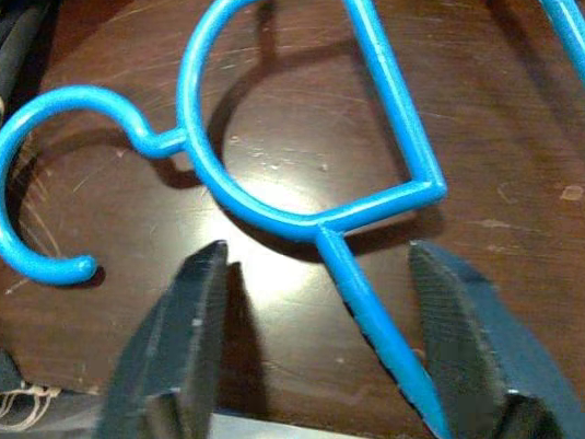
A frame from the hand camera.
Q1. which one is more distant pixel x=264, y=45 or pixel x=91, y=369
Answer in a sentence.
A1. Pixel x=264, y=45 is further away.

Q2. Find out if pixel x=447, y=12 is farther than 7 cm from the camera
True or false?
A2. True.

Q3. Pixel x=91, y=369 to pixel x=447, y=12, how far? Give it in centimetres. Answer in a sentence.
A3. That's roughly 14.7 cm.

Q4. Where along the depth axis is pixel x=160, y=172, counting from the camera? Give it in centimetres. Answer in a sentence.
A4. Pixel x=160, y=172 sits about 13.0 cm away.

